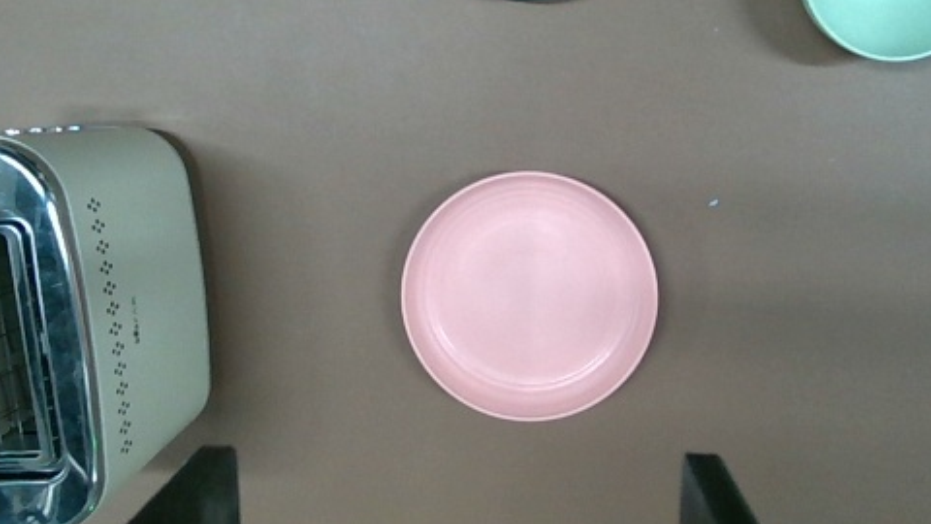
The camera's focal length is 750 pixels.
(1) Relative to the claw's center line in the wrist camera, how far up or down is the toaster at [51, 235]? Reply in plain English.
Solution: Approximately 2.3 cm up.
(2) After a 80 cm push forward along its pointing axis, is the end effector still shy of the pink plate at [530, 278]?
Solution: Nope
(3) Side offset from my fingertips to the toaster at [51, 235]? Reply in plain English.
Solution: For the toaster at [51, 235]: 25.7 cm to the left.
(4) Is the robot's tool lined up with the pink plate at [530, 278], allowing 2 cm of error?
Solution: Nope
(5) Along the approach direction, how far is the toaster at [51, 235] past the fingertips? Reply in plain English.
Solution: About 27.4 cm.
